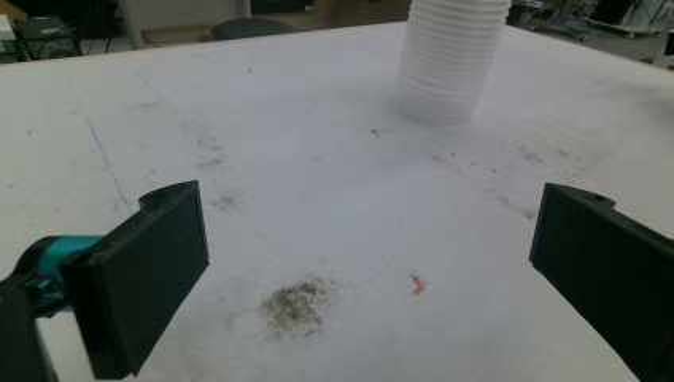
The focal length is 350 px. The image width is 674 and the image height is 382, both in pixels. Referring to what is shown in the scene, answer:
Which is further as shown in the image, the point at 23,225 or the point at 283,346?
the point at 23,225

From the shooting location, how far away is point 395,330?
13.6 cm

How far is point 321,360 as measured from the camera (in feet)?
0.408

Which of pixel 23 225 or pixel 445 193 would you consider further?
pixel 445 193

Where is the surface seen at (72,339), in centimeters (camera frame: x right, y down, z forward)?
(-8.1, 4.5, 10.4)

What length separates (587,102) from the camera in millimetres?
359

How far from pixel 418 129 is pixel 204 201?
0.171 meters

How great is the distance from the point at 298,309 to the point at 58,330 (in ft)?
0.257

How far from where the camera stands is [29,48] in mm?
1058

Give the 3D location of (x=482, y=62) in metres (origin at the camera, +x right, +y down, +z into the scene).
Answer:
(0.108, -0.096, 0.257)

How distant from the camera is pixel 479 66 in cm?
25.7

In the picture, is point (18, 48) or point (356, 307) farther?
point (18, 48)

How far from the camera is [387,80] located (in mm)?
353

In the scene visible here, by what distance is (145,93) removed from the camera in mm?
280

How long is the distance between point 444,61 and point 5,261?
27.1 centimetres

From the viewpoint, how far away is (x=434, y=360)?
12.8 centimetres

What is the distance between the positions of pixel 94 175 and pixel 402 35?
0.444m

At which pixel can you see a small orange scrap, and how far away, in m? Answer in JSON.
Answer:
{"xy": [417, 282], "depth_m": 0.156}
